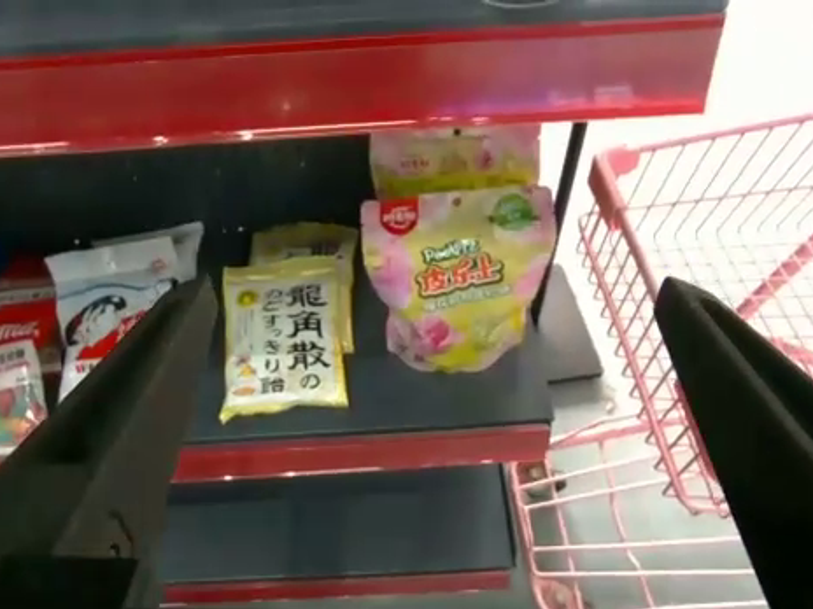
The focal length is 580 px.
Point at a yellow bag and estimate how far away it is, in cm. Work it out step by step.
Pixel: (286, 342)
Endpoints: (226, 342), (336, 334)
Size in pixels = sqrt((336 - 226)**2 + (342 - 334)**2) = 110 px
Real size ~ 12.0 cm
Depth = focal length * real size / size in pixels = 580 * 12.0 / 110 = 63.3 cm
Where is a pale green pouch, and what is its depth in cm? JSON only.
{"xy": [456, 270], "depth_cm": 54.6}
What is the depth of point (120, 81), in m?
0.279
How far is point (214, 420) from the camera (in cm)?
59.3
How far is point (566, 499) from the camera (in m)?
1.002
